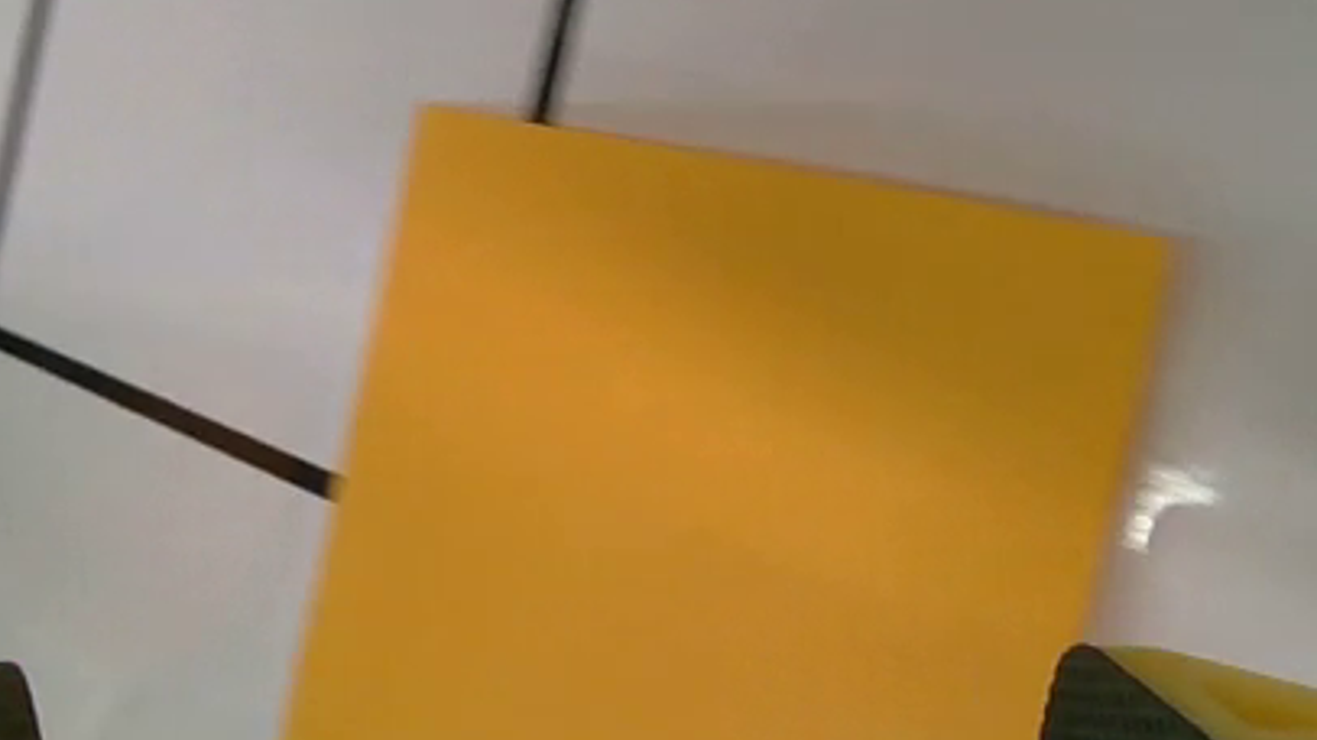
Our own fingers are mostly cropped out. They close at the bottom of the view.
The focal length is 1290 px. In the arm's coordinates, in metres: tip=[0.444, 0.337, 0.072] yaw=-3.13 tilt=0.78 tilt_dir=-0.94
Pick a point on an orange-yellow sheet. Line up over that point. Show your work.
Orange-yellow sheet: at (741, 462)
Spot straight below the gripper: (794, 622)
Gap right in the image ≈ -0.006 m
Gap up in the image ≈ 0.017 m
Image right, in the arm's axes = (cos(yaw), sin(yaw)) = (cos(-3.13), sin(-3.13)) = (-1.000, -0.012)
Image up, in the arm's axes = (-sin(yaw), cos(yaw)) = (0.012, -1.000)
Move = gap right * image right + gap up * image up = -0.006 * (-1.000, -0.012) + 0.017 * (0.012, -1.000) = (0.006, -0.017) m
New position = tip + move = (0.444, 0.337) + (0.006, -0.017) = (0.450, 0.320) m
Length of the move = sqrt(0.006^2 + (-0.017)^2) = 0.018 m
Lined up before moving (within 0.02 m)? 0.018 < 0.02, so yes
